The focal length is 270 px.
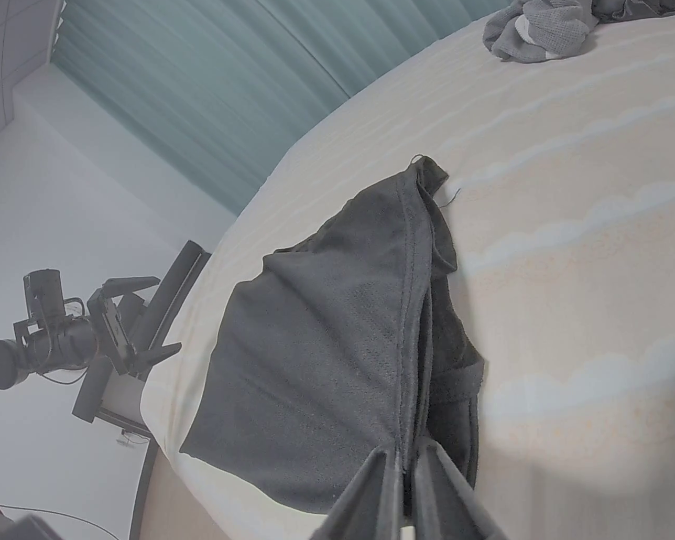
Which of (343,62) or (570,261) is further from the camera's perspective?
(343,62)

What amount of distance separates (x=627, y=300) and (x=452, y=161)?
0.587 ft

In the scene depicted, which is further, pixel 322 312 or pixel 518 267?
pixel 322 312

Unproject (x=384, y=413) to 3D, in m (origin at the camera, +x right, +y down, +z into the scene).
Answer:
(0.019, 0.063, 0.108)

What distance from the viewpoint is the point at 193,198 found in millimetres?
2406

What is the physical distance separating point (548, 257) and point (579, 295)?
0.026 m

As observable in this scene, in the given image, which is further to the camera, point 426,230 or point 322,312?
point 322,312

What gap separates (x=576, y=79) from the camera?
0.517 ft

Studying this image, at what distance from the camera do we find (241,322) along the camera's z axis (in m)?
0.287

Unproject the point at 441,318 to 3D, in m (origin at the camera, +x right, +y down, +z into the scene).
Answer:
(0.048, 0.022, 0.119)

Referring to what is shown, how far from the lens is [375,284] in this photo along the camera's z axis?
0.508 feet

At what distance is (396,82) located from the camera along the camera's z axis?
0.671 metres

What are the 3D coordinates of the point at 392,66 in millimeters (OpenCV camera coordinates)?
(237, -1095, 1275)

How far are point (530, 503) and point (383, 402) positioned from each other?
0.072 m

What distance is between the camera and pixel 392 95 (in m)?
0.578

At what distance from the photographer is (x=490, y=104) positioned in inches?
8.98

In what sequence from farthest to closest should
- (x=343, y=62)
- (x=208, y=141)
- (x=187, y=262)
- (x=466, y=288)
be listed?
1. (x=187, y=262)
2. (x=208, y=141)
3. (x=343, y=62)
4. (x=466, y=288)

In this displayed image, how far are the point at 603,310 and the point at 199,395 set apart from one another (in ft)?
1.358

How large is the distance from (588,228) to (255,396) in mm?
245

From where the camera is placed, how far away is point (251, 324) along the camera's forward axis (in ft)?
0.873

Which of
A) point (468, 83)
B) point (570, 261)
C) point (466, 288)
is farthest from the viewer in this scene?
point (468, 83)

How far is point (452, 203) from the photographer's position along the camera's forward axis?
0.177m

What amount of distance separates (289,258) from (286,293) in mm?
40
